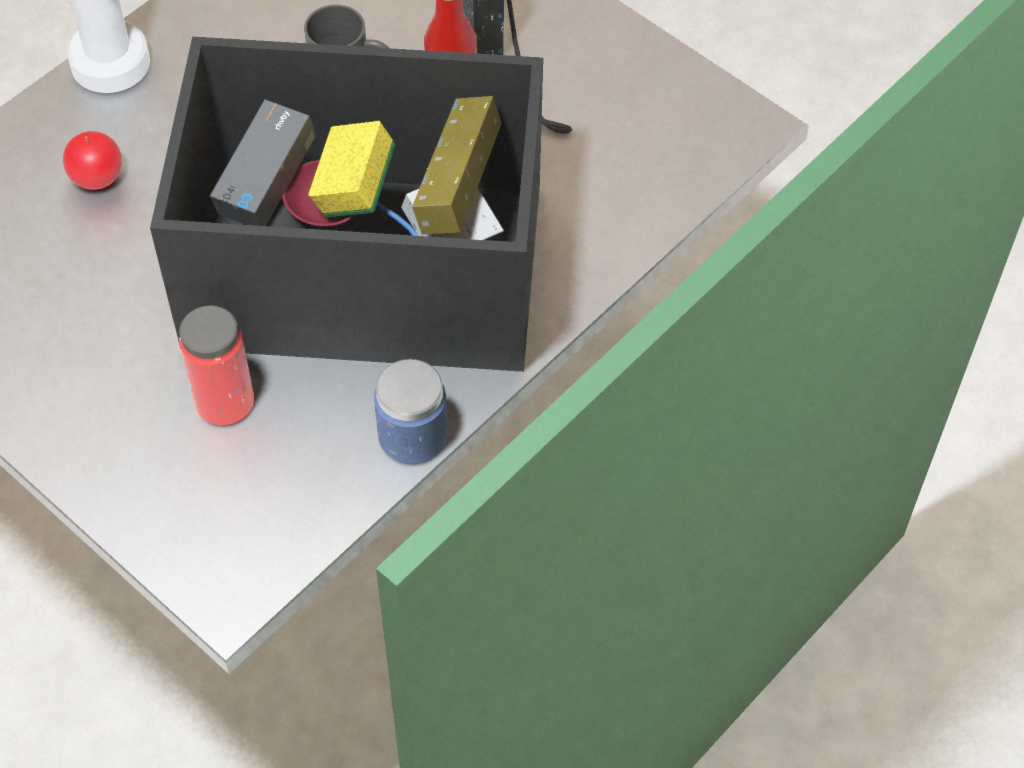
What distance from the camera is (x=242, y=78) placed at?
210.8 cm

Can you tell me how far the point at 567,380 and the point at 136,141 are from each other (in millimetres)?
883

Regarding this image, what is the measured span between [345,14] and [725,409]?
0.820 metres

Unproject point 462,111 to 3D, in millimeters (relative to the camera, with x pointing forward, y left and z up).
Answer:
(2073, 53, 294)

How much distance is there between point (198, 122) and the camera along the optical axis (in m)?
2.080

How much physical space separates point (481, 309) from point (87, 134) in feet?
1.763

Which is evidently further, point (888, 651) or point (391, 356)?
point (888, 651)

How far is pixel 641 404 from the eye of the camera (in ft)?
4.947

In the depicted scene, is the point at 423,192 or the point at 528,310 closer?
the point at 423,192

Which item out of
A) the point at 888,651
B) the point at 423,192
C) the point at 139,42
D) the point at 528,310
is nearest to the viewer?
the point at 423,192

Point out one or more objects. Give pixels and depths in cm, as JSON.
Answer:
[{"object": "box", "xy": [457, 166], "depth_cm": 200.1}]

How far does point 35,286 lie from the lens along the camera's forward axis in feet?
7.102

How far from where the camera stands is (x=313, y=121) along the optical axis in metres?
2.161

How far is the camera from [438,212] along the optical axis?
6.456 ft

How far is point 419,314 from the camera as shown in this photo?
6.654 ft

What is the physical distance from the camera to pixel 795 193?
1.520m

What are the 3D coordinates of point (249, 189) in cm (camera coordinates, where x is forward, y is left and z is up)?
(200.3, 27.4, 20.3)

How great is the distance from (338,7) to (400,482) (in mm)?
594
